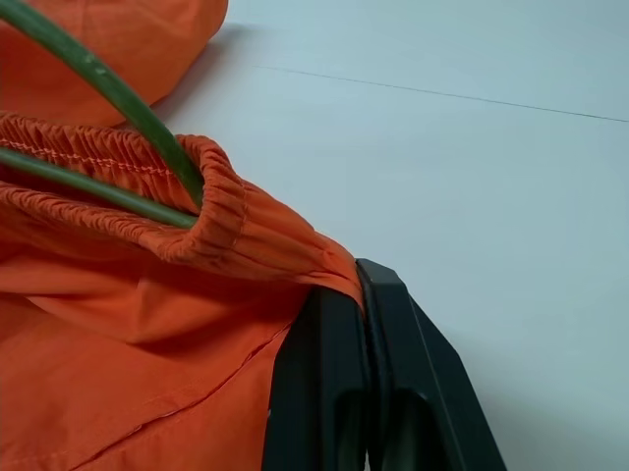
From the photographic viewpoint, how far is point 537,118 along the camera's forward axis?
225 millimetres

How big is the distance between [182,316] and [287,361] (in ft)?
0.144

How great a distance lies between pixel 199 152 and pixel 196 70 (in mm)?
252

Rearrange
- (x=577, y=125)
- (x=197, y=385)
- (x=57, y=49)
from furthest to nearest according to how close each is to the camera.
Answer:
(x=577, y=125)
(x=197, y=385)
(x=57, y=49)

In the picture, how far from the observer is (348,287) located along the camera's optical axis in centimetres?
7.4

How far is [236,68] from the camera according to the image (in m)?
0.283

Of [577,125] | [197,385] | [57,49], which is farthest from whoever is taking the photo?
[577,125]

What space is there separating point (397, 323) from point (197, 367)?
0.059 metres

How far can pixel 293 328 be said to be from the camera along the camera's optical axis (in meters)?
0.069

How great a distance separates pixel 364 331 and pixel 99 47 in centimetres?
25.8

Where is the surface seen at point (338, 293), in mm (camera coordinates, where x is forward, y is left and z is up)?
(72, -5, -11)

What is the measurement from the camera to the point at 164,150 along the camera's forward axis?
2.49 inches

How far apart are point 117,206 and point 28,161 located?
25 millimetres

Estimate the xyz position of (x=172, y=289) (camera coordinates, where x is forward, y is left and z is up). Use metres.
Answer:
(0.099, 0.035, -0.014)

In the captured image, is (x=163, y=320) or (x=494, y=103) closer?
(x=163, y=320)

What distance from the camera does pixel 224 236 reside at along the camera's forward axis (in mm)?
66

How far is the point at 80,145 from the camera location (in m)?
0.079

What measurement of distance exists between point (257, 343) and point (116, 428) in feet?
0.147

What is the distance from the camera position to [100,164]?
0.258ft

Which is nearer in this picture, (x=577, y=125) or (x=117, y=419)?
(x=117, y=419)

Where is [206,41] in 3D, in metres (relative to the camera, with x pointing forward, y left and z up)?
(0.288, 0.077, 0.147)

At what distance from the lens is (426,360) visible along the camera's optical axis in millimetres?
62

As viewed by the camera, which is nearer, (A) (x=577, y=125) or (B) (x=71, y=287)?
(B) (x=71, y=287)
